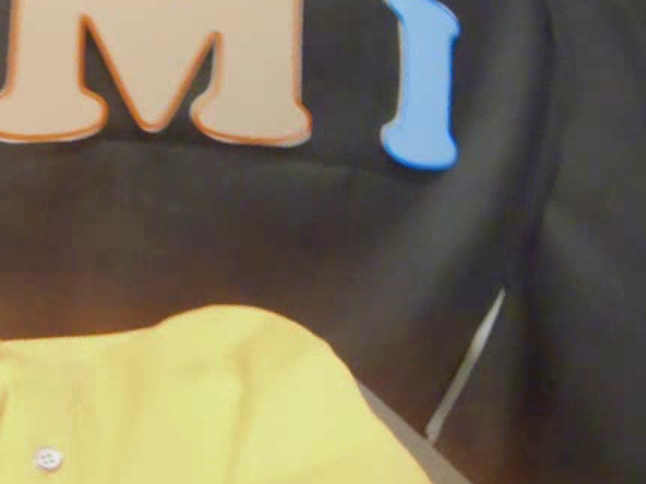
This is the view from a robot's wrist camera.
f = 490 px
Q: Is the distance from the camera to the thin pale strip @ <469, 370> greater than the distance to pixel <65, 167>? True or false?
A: true
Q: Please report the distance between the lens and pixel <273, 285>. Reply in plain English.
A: Estimated at 0.571 meters.
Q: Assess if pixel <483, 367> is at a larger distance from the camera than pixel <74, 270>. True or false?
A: true
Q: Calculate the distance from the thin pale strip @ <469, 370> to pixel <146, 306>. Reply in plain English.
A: Looks like 0.760 meters.
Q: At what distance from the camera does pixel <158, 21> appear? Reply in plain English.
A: Its depth is about 0.390 meters.
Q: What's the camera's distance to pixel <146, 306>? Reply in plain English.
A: 0.492 meters or so.
